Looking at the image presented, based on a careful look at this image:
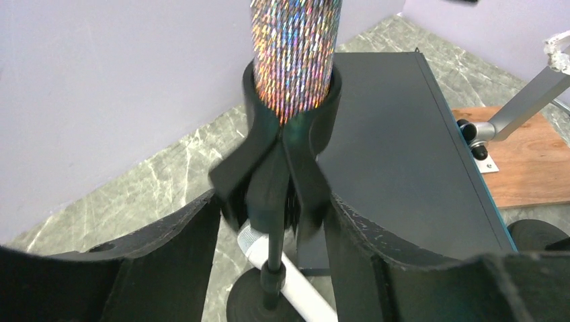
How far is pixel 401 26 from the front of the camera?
0.781m

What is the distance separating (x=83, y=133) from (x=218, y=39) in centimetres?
24.7

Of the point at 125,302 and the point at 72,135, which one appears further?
the point at 72,135

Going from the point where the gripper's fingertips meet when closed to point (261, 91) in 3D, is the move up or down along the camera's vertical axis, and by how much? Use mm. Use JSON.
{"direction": "up", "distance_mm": 52}

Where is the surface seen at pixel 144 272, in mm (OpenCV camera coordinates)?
(-33, 26, 69)

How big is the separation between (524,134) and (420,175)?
0.296 meters

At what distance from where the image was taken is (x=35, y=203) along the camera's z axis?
41.7cm

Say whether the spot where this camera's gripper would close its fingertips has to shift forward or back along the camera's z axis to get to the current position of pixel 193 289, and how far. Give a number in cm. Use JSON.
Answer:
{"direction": "back", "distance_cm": 4.3}

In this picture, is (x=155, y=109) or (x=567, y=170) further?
(x=567, y=170)

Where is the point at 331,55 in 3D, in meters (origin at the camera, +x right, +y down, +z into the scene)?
(0.022, -0.049, 0.133)

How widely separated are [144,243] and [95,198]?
46.5cm

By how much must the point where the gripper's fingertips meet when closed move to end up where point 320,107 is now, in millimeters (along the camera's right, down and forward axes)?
(23, -44, -10)

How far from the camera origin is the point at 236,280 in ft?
1.318

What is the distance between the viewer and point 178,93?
0.478 meters

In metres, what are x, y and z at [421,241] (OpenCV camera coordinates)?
(0.183, 0.105, 0.384)

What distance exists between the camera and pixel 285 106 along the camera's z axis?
13.7 centimetres

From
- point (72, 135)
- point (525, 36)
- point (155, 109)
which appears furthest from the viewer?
point (525, 36)

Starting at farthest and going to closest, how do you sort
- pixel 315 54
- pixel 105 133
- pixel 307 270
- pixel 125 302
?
pixel 105 133 → pixel 307 270 → pixel 315 54 → pixel 125 302

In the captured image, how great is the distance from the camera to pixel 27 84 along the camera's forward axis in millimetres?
327

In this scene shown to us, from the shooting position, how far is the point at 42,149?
1.246 feet

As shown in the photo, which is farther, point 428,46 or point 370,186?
point 428,46

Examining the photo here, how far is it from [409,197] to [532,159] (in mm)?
297

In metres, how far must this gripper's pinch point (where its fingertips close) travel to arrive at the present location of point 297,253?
0.249

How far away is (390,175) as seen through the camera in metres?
0.441

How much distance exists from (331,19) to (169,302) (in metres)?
0.118

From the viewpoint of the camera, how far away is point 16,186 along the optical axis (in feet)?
1.263

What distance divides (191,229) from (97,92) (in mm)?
376
